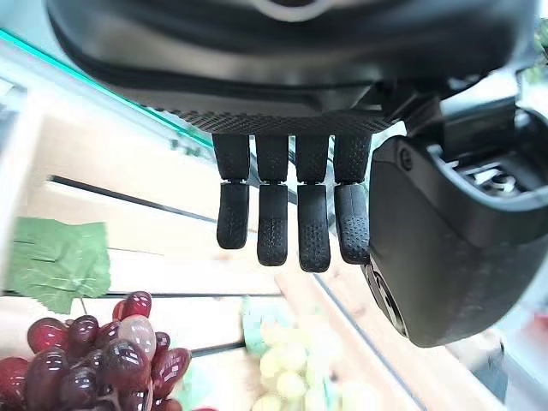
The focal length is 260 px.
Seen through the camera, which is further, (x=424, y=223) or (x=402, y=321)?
(x=402, y=321)

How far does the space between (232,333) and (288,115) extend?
0.283 meters

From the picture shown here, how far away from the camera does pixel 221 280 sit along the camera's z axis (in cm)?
35.2

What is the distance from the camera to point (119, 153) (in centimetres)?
24.0

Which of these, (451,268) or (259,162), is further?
(259,162)

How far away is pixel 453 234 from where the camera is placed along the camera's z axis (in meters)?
0.061

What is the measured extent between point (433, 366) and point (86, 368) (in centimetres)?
31.0

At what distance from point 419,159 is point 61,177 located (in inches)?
11.07

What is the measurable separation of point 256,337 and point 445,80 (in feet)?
0.895

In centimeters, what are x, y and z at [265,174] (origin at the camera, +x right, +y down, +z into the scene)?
(-1.1, -2.1, 13.3)

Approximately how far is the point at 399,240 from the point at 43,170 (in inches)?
10.87

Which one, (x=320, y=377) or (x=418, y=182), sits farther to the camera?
(x=320, y=377)

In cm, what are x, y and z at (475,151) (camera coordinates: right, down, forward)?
(4.2, -1.4, 5.8)

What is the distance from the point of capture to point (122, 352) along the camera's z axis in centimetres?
12.7

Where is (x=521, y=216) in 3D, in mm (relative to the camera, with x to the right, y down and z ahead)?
(46, 0, 52)

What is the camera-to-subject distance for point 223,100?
0.056 m

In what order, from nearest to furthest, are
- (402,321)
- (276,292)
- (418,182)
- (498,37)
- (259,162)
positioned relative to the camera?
(498,37) < (418,182) < (402,321) < (259,162) < (276,292)

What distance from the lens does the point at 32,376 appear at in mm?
109

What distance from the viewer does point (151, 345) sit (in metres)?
0.149

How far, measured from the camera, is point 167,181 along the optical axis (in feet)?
0.916

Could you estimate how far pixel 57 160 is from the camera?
217mm

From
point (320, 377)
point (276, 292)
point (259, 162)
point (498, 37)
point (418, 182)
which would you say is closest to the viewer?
point (498, 37)

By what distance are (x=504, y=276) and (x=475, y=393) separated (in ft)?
0.924
